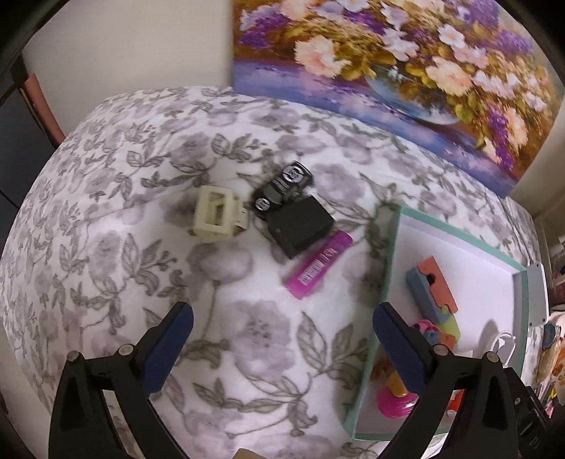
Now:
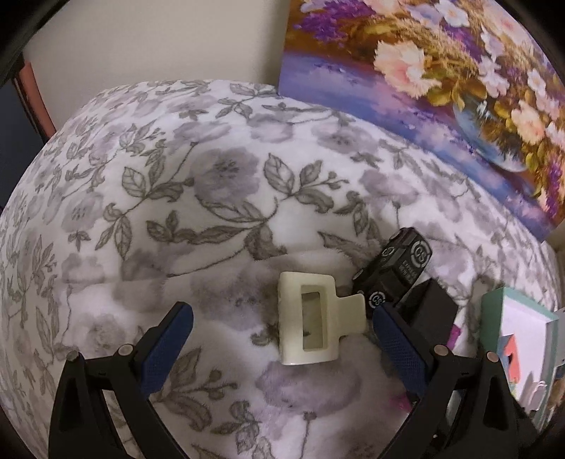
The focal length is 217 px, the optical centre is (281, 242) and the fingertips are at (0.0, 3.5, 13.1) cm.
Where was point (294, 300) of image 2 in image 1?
[203, 199]
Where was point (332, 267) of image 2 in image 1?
[239, 189]
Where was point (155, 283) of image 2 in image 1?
[141, 205]
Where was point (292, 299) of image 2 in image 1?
[203, 199]
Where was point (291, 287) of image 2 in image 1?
[204, 193]
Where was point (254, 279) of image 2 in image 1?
[192, 197]
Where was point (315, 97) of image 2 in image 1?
[259, 91]
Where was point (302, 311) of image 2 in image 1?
[208, 205]
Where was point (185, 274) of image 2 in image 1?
[156, 199]
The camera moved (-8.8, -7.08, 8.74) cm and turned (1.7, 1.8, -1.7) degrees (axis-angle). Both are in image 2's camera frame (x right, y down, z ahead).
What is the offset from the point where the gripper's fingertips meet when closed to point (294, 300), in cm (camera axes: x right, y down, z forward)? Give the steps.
In image 1: (203, 199)
Lens distortion: small
Corrected for the turn = (203, 199) rotated by (-1.7, -1.8, 1.7) degrees = (197, 203)
Parallax in x = 197 - 294 = -97 px
Pixels from centre = 197 - 281 = -84 px
Depth = (focal length * move right - pixels from centre * move ahead) / parallax = (217 * (-8.8) - (-84) * 8.74) / (-97) = (-1909.6 - (-734.16)) / (-97) = -1175.44 / (-97) = 12.1 cm
Right of the camera = (x - centre x) * depth / focal length = (294 - 281) * 12.1 / 217 = 0.7 cm
Down from the camera = (y - centre y) * depth / focal length = (300 - 242) * 12.1 / 217 = 3.2 cm
Offset = (right, down, depth) - fingertips = (0.7, 3.2, 12.1) - (0.0, 3.5, 13.1) = (0.7, -0.3, -1.0) cm
Between the fingers? yes
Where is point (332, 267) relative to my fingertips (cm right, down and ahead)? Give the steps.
In image 1: (239, 189)
Lens distortion: small
Corrected for the turn = (239, 189) rotated by (-1.7, -1.8, 1.7) degrees = (234, 194)
Parallax in x = 234 - 332 = -98 px
Pixels from centre = 234 - 281 = -47 px
Depth = (focal length * move right - pixels from centre * move ahead) / parallax = (217 * (-8.8) - (-47) * 8.74) / (-98) = (-1909.6 - (-410.78)) / (-98) = -1498.82 / (-98) = 15.3 cm
Right of the camera = (x - centre x) * depth / focal length = (332 - 281) * 15.3 / 217 = 3.6 cm
Down from the camera = (y - centre y) * depth / focal length = (267 - 242) * 15.3 / 217 = 1.8 cm
Offset = (right, down, depth) - fingertips = (3.6, 1.8, 15.3) - (0.0, 3.5, 13.1) = (3.6, -1.7, 2.2) cm
Between the fingers? no
